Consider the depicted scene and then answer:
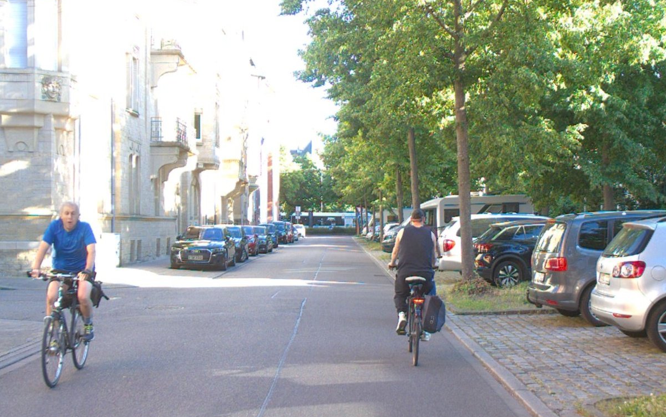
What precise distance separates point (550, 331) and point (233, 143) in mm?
46164

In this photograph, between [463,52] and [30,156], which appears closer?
[463,52]

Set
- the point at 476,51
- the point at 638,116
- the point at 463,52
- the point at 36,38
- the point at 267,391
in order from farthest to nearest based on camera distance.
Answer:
the point at 638,116, the point at 36,38, the point at 476,51, the point at 463,52, the point at 267,391

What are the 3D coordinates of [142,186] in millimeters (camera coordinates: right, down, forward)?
(-7260, -785, 34331)

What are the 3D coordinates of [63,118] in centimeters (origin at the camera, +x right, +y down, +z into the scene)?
(-745, -236, 2501)

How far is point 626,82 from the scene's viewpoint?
90.0 feet

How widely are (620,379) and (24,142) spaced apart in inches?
780

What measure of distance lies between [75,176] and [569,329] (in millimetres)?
18104

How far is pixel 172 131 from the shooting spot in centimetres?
4057

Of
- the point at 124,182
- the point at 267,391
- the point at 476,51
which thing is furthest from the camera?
the point at 124,182

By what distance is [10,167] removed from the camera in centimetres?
2471

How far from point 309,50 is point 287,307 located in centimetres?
1533

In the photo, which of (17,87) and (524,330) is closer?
(524,330)

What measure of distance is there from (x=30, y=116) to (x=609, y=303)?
18.1 metres

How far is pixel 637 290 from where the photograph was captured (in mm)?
10612

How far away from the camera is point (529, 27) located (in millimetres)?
16935

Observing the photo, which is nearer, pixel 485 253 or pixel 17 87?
pixel 485 253

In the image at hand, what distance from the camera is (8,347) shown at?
37.7 feet

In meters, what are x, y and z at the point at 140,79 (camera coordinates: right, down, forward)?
(-7.35, -4.69, 34.70)

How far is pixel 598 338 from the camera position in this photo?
11.7 meters

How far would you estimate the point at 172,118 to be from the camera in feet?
133

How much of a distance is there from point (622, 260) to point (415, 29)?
307 inches

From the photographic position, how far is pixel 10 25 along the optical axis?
2457 cm
